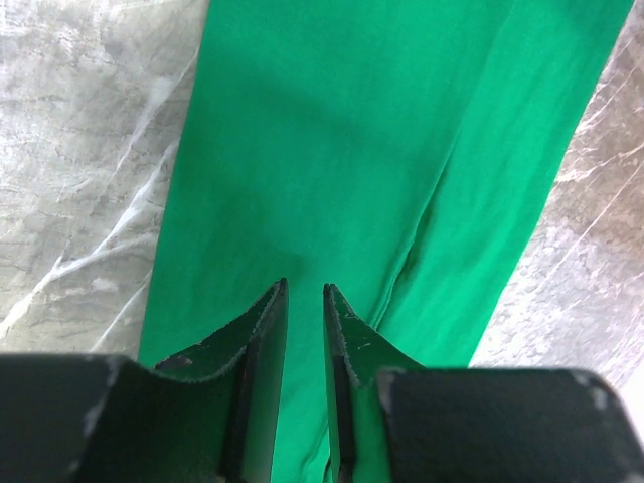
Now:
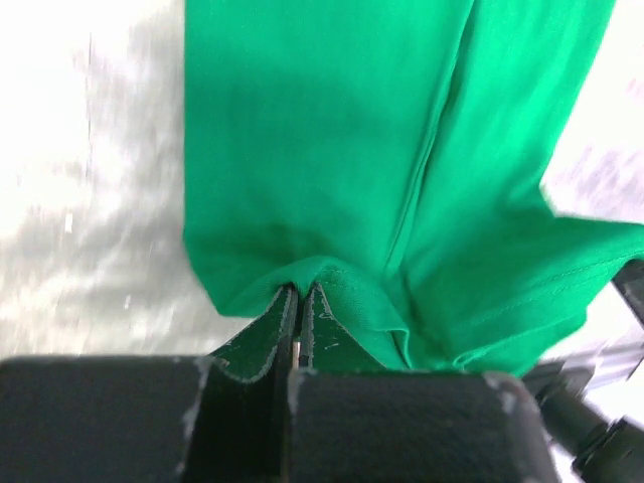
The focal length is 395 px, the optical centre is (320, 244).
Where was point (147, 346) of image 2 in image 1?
out of view
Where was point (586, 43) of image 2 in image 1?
[500, 277]
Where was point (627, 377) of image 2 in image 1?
out of view
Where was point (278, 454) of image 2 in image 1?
on the gripper
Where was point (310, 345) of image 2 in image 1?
on the gripper
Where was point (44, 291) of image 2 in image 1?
out of view
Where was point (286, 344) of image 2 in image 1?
on the gripper
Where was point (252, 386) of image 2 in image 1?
on the gripper
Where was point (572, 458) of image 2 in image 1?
out of view
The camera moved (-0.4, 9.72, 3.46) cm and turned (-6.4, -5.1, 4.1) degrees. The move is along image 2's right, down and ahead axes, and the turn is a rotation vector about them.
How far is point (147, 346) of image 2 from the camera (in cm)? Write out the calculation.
In image 1: out of view, so can't triangulate
Depth by eye ≈ 19.2 cm
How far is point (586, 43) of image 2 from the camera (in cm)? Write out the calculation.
In image 1: (500, 277)
Lens distortion: small
With the camera's turn undone = (500, 277) rotated by (6.4, 5.1, -4.1) degrees = (545, 218)
Disparity in y = 218 − 43 = 175 px
Pixels from centre = 218 − 244 = -26 px
Depth = (focal length × move down − pixels from centre × move ahead) / disparity = (395 × 9.72 − (-26) × 3.46) / 175 = (3839.4 − (-89.96)) / 175 = 3929.36 / 175 = 22.5 cm
